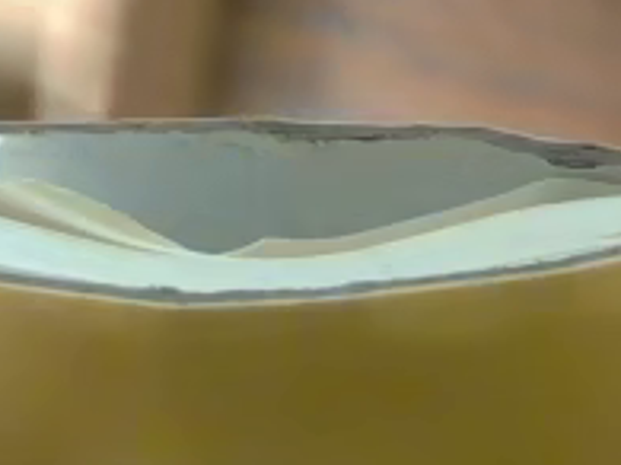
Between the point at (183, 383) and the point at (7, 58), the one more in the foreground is the point at (183, 383).
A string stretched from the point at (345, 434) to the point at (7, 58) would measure 22cm.
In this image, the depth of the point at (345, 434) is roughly 7cm.
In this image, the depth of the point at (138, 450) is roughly 7cm.
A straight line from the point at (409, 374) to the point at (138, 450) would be 2cm long.
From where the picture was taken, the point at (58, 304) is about 7cm away.
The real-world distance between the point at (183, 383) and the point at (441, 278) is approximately 2cm.
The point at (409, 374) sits 7cm from the camera.
